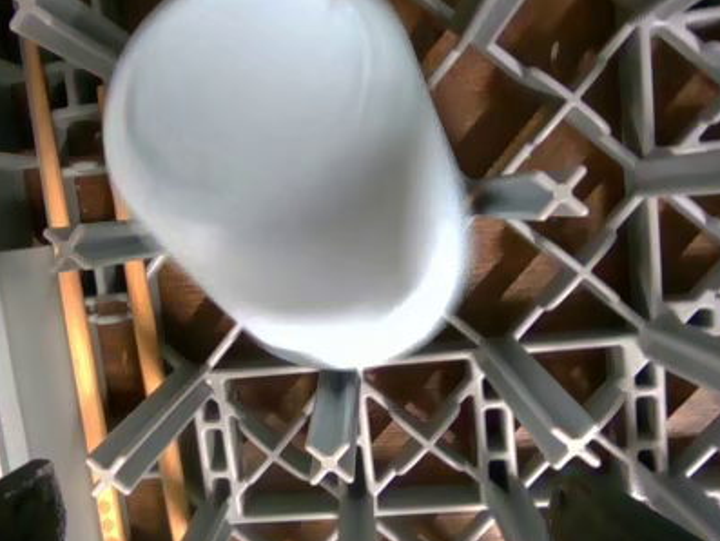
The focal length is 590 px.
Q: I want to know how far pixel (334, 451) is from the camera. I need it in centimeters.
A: 12.8 cm.
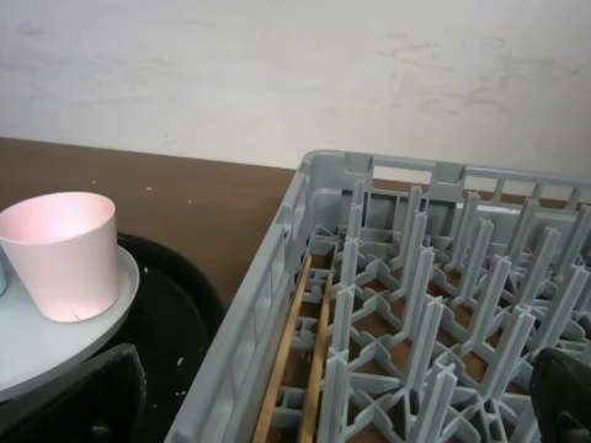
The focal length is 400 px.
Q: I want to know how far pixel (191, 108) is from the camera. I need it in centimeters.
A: 62.4 cm.
